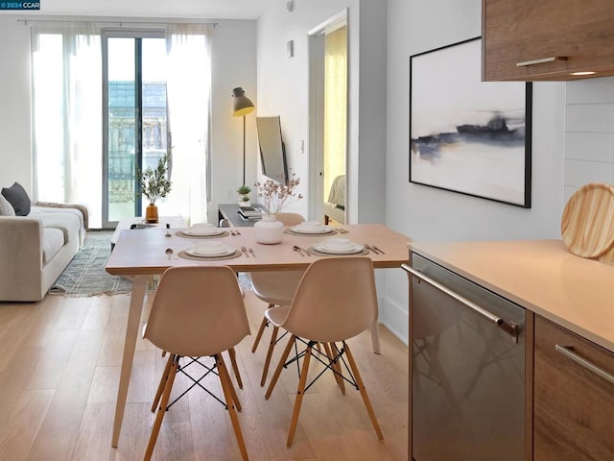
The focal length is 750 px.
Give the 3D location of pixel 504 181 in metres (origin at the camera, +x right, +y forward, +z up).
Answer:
(0.87, 3.33, 0.22)

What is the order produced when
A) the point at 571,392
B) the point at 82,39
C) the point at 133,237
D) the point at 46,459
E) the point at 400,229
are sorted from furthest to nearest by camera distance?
the point at 82,39 → the point at 400,229 → the point at 133,237 → the point at 46,459 → the point at 571,392

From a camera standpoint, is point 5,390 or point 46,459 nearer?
point 46,459

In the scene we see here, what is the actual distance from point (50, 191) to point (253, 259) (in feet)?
23.3

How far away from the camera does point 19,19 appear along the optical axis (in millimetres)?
9234

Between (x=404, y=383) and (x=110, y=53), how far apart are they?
7147 mm

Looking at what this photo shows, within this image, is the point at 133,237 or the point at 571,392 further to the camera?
the point at 133,237

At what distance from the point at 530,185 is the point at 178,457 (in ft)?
5.98

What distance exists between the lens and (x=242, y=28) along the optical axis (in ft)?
32.1

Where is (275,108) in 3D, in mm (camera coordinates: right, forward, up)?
(-337, 8133, 1324)

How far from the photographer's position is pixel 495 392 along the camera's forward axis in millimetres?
1967

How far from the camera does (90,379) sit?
13.1 ft

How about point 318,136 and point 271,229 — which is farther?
point 318,136

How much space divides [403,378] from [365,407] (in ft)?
1.50

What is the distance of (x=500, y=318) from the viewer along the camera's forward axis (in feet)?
6.26

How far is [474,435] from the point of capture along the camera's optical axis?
2.09 meters

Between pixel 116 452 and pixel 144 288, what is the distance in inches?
26.9

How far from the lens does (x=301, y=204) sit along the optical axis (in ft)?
22.1

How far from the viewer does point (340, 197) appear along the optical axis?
5926 millimetres

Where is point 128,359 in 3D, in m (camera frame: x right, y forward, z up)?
(-0.75, 3.13, -0.54)

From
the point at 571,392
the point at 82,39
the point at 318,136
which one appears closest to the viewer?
the point at 571,392

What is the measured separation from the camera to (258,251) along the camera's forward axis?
3.35m

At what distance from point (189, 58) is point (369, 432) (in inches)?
287
